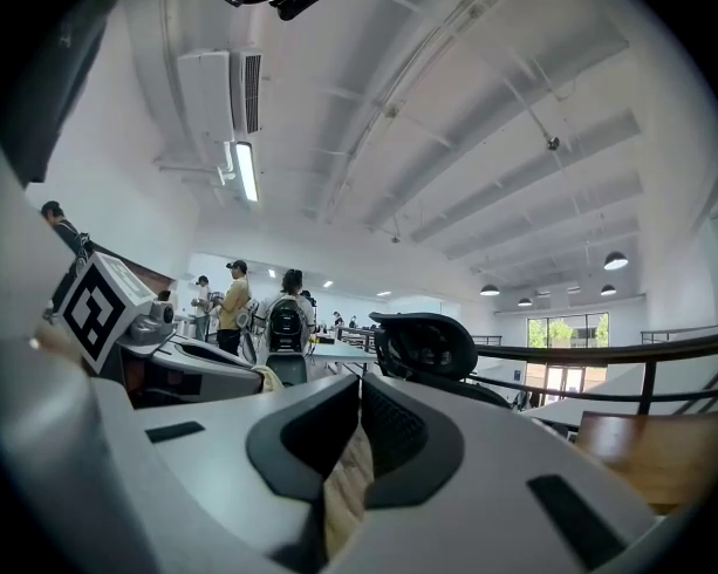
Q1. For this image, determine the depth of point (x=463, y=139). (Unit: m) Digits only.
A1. 1.824

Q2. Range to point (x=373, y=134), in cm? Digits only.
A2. 182.9

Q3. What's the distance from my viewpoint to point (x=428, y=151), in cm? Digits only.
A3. 215.9

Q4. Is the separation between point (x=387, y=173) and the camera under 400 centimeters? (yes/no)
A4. Yes

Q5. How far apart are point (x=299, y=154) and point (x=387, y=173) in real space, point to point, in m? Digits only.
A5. 1.462

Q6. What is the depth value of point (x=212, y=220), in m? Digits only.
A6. 3.363

